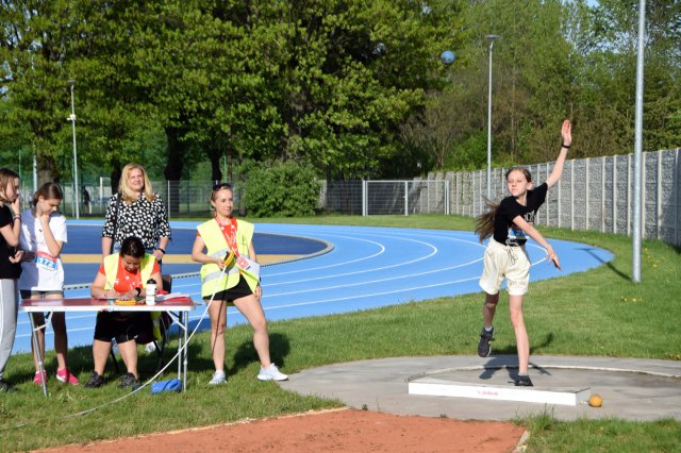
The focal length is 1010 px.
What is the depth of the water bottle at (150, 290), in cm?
871.9
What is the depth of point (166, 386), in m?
8.703
